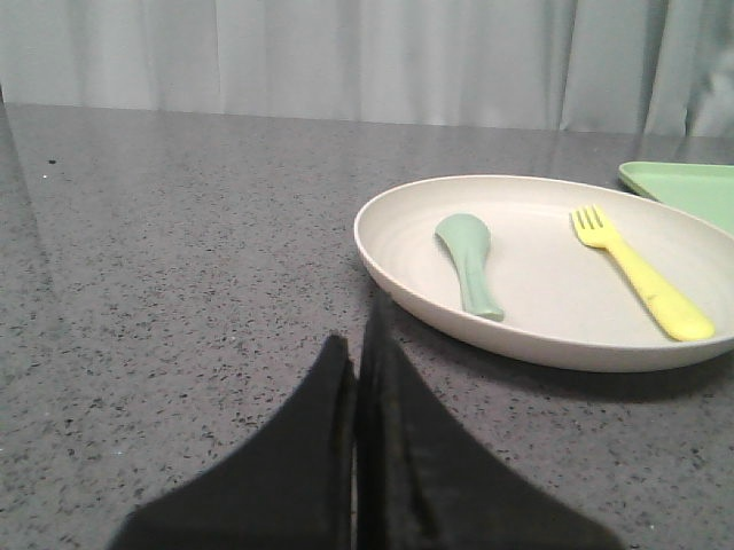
Question: So how far away from us is pixel (426, 24) in this picture? Answer in cm. Digits only.
Answer: 69.8

Question: When you look at this picture and think about how far things are from the camera, which would you say is nearer, the pale grey-green utensil at (468, 260) or pixel (9, 201)?
Answer: pale grey-green utensil at (468, 260)

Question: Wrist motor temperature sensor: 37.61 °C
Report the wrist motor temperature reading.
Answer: The wrist motor temperature is 37.61 °C.

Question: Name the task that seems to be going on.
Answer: Moving utensils on or off a plate

Question: Determine the distance from pixel (246, 256) to the pale grey-green utensil at (468, 260). Answer in cm. Digits only.
Answer: 13.9

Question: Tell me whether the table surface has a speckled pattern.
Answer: Yes, it's speckled.

Question: Please report the distance between the lens and pixel (420, 120). Answer in cm. Digits only.
Answer: 74.9

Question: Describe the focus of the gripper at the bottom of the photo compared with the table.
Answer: Gripper blurry, table sharper

